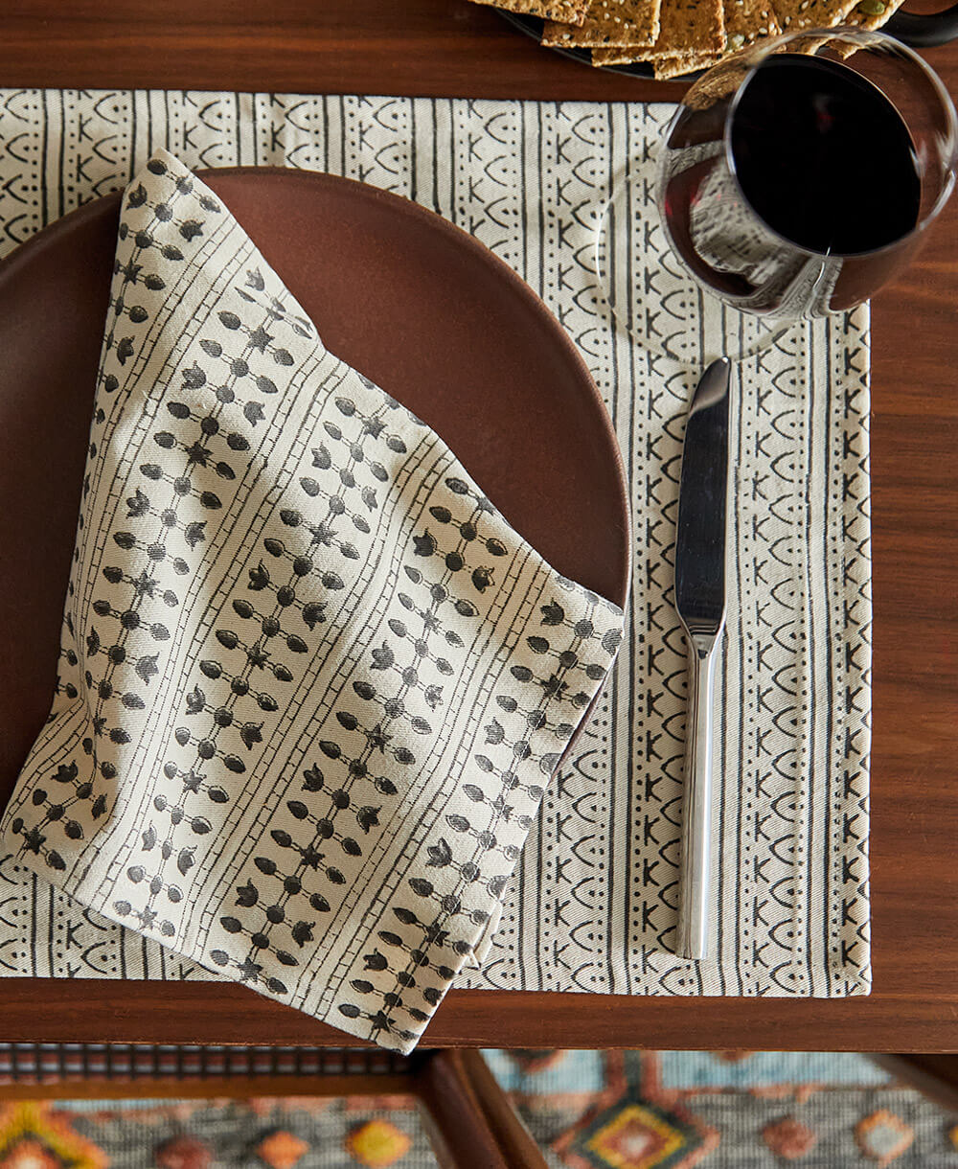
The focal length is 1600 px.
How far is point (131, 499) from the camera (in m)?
0.562
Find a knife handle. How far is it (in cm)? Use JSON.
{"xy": [696, 806], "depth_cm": 62.9}
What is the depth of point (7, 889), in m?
0.626
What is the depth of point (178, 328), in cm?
56.9
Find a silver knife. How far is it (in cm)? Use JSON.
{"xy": [698, 633], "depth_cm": 63.3}
